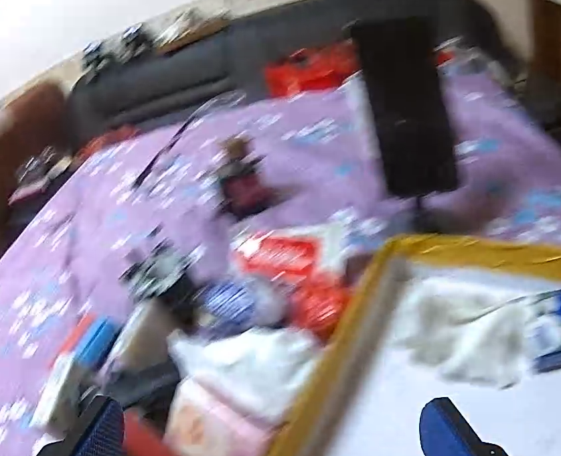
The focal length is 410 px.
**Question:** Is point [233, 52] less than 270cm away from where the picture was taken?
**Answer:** yes

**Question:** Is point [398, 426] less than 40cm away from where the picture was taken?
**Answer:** yes

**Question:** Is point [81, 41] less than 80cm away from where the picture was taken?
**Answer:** no

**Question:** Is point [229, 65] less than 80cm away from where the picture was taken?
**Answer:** no

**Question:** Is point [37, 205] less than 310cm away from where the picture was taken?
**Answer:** yes

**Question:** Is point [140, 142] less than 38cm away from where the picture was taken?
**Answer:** no

